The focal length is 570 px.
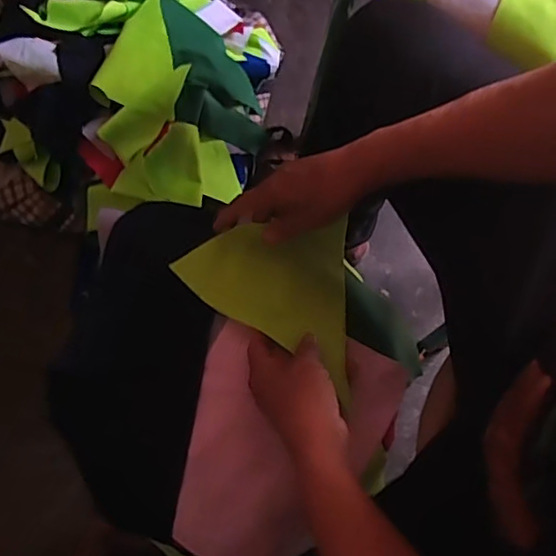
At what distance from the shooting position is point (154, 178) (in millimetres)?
753

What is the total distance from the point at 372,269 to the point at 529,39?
1.496 ft

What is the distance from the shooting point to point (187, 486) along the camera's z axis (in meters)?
0.491

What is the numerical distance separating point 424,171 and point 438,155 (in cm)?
1.8

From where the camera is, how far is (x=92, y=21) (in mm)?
771

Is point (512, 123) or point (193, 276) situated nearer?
point (512, 123)

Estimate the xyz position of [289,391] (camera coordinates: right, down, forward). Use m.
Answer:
(0.008, 0.085, 0.423)

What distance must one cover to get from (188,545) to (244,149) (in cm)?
53.1

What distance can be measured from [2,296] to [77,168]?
22.8 centimetres

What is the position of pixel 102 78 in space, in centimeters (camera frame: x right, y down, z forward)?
(-21.9, -24.9, 72.4)

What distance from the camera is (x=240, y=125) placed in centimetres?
81.6

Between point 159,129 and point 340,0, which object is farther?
point 159,129

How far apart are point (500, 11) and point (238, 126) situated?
1.430 ft

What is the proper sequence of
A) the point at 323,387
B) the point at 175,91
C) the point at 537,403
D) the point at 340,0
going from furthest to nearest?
1. the point at 175,91
2. the point at 340,0
3. the point at 323,387
4. the point at 537,403

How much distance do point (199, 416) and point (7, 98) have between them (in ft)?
1.781

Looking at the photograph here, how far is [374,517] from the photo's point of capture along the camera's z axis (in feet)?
1.178

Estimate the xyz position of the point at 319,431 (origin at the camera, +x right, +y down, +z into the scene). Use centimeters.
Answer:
(2.9, 10.9, 40.2)

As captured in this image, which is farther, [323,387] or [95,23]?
[95,23]

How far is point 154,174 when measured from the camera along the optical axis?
75.0cm

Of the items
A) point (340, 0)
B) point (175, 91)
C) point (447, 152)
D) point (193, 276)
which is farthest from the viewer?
point (175, 91)

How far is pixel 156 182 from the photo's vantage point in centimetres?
75.5

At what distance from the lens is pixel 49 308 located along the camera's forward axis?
0.865m

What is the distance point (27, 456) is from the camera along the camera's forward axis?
2.574 feet
